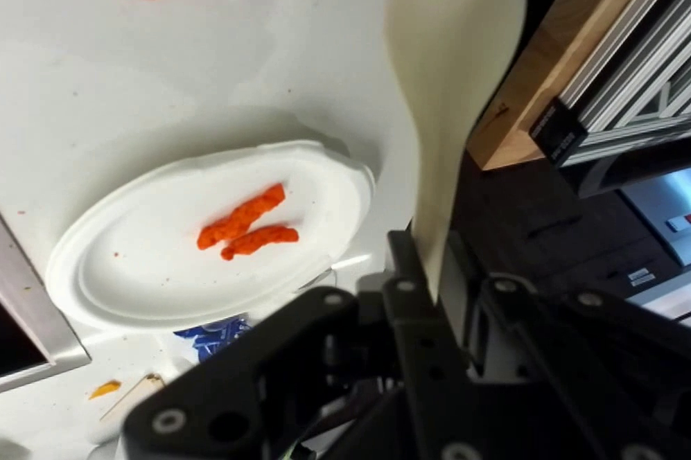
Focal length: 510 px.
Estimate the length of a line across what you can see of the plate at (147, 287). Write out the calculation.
True span: about 14.2 cm
Opposite edges: (46, 281), (374, 193)
Span in pixels = sqrt((374 - 46)^2 + (281 - 193)^2) = 340 px
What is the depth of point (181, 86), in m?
0.165
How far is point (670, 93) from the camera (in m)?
0.345
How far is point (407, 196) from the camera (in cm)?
29.1
